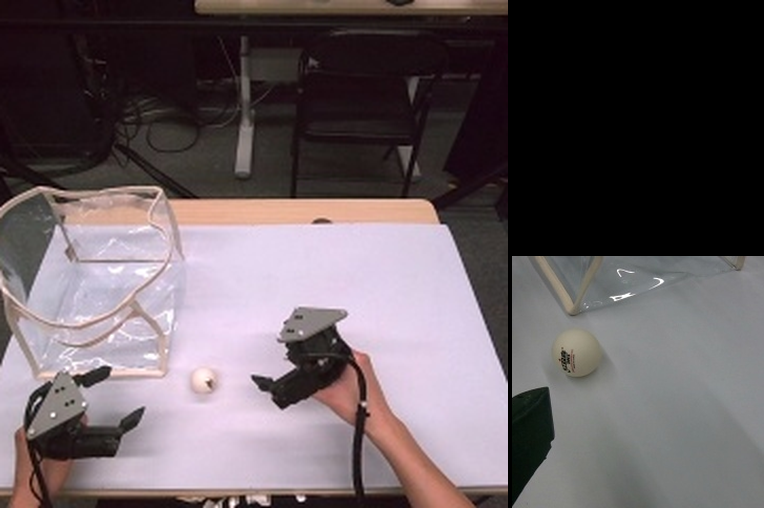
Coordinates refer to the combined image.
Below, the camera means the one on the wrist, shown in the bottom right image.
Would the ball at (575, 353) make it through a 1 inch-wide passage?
no
